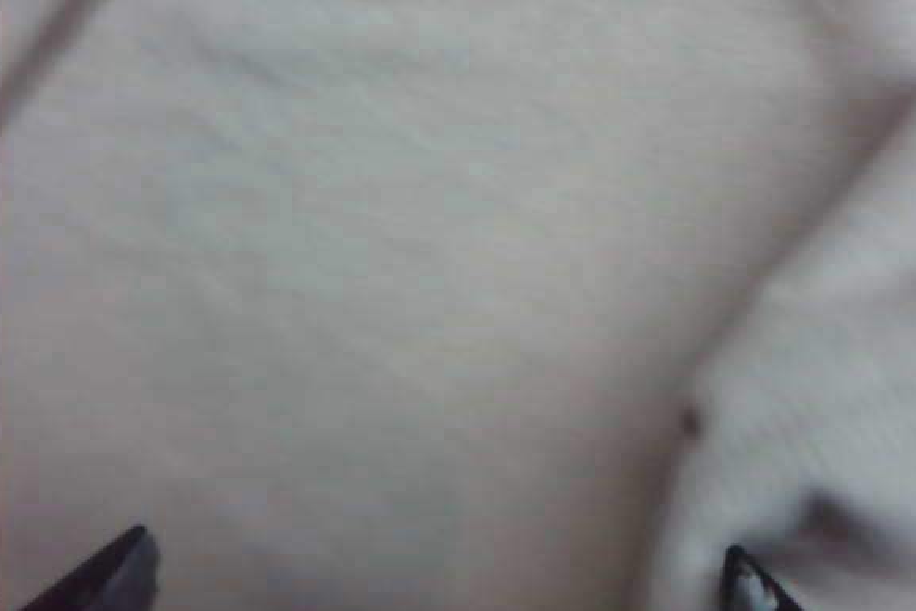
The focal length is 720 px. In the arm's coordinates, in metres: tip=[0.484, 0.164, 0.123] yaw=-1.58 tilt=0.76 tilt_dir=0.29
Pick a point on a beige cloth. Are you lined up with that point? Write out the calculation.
Beige cloth: at (390, 198)
Spot straight below the gripper: (548, 491)
Gap right in the picture ≈ -0.042 m
Gap up in the picture ≈ 0.070 m
Picture right, in the arm's axes = (cos(yaw), sin(yaw)) = (cos(-1.58), sin(-1.58)) = (-0.009, -1.000)
Picture up, in the arm's axes = (-sin(yaw), cos(yaw)) = (1.000, -0.009)
Move = gap right × picture right + gap up × picture up = -0.042 × (-0.009, -1.000) + 0.070 × (1.000, -0.009) = (0.070, 0.041) m
New position = tip + move = (0.484, 0.164) + (0.070, 0.041) = (0.554, 0.205) m
Length of the move = √(0.070² + 0.041²) = 0.081 m
Lined up (within 0.02 m)? 0.081 ≥ 0.02, so no
